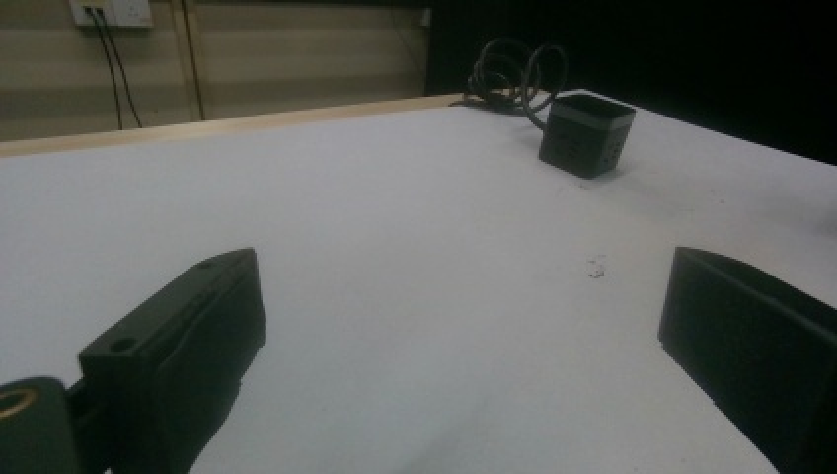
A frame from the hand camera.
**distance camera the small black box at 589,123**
14.3 in

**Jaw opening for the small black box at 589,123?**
2.9 in

